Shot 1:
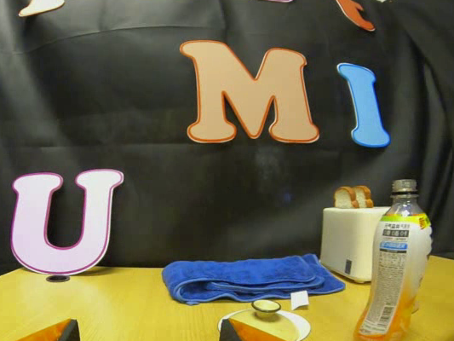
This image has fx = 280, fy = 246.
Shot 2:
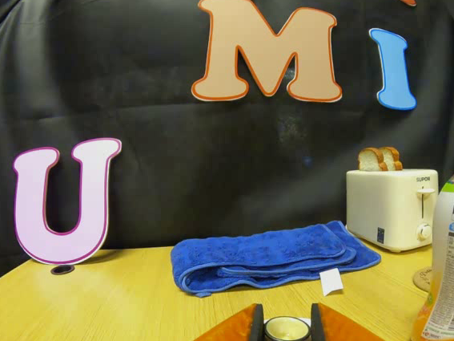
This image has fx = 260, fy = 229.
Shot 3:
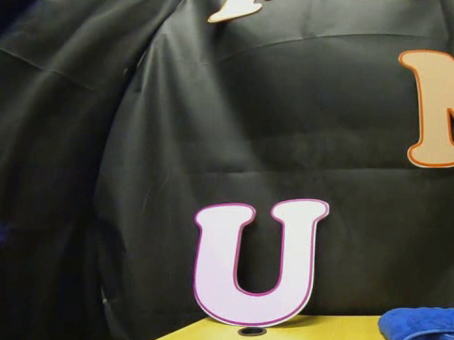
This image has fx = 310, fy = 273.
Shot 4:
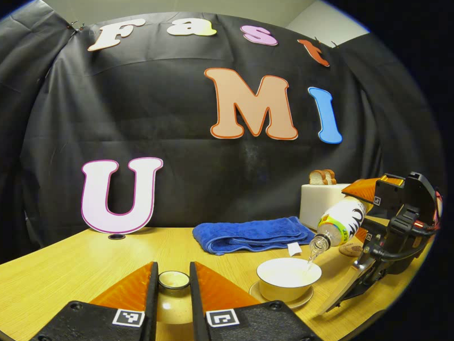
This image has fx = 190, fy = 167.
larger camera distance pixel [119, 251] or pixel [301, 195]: pixel [301, 195]
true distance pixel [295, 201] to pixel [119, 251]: 24.4 in
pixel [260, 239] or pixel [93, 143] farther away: pixel [93, 143]
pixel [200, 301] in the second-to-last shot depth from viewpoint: 20.6 in
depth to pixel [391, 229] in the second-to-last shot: 19.6 in
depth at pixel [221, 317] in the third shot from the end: 9.6 in
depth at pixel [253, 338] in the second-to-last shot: 16.3 in
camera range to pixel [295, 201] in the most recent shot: 26.3 in
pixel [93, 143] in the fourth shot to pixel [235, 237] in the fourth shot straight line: 21.8 in
